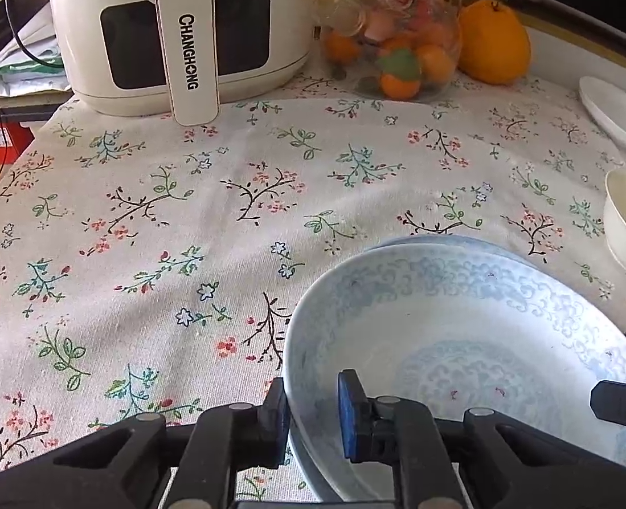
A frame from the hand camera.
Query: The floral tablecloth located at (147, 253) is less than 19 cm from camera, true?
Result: No
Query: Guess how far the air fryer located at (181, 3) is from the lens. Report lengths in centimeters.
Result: 20.9
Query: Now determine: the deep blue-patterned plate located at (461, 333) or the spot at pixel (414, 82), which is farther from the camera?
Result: spot at pixel (414, 82)
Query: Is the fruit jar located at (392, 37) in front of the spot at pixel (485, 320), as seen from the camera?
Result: No
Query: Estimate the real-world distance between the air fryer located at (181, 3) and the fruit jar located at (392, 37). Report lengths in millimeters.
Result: 195
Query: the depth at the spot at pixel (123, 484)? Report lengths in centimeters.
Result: 6.1
